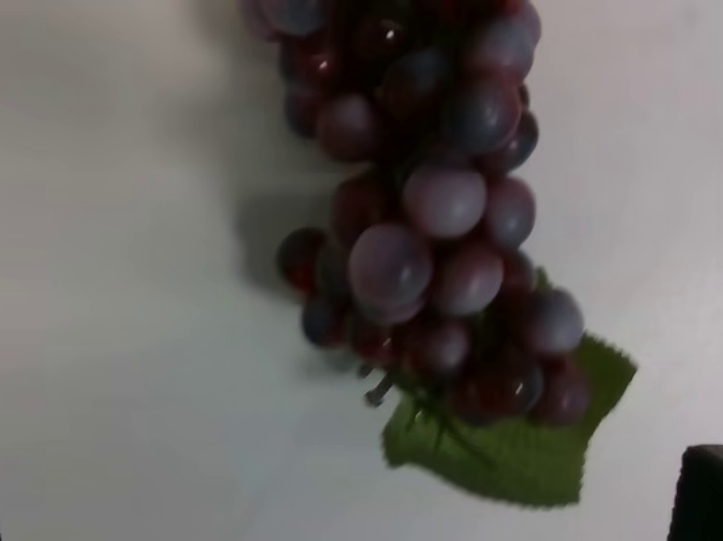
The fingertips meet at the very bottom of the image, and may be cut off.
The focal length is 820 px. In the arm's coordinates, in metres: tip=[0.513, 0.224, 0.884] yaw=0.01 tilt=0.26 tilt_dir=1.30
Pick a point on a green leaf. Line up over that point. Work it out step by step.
Green leaf: pixel (523, 448)
Where the gripper would land: (286, 342)
Offset right in the picture ≈ 0.061 m
Offset up in the picture ≈ -0.024 m
Picture right, in the arm's axes = (cos(yaw), sin(yaw)) = (cos(0.01), sin(0.01)) = (1.000, 0.010)
Picture up, in the arm's axes = (-sin(yaw), cos(yaw)) = (-0.010, 1.000)
Move = offset right × picture right + offset up × picture up = 0.061 × (1.000, 0.010) + (-0.024) × (-0.010, 1.000) = (0.061, -0.023) m
Target = tip + move = (0.513, 0.224) + (0.061, -0.023) = (0.574, 0.201) m
Length of the move = √(0.061² + (-0.023)²) = 0.065 m
Lined up before moving (within 0.02 m)? 0.065 ≥ 0.02, so no
